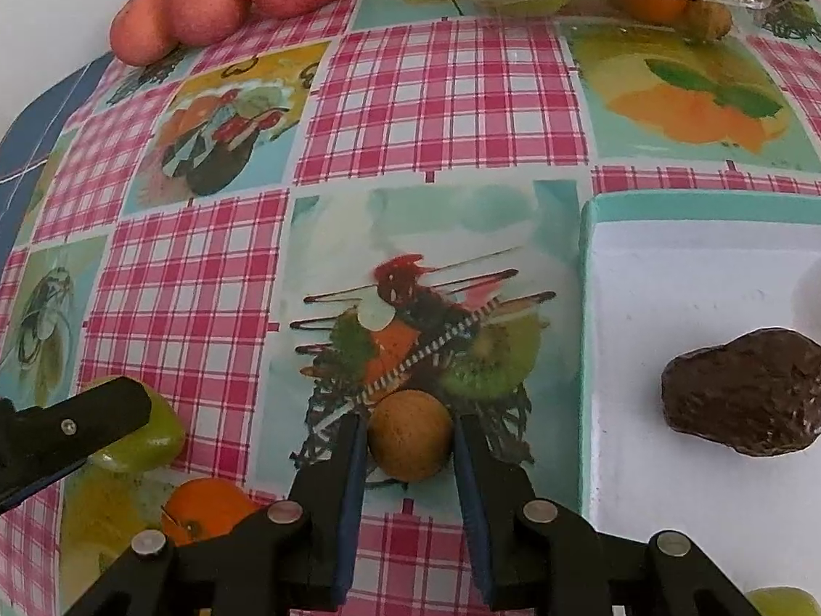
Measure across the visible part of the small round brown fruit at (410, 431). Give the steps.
Actual span ≈ 2.8 cm
Opposite edges: (410, 389), (410, 483)
Span in pixels = 483 - 389 = 94 px
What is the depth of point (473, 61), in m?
0.192
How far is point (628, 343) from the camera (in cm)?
12.9
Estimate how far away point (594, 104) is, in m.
0.163
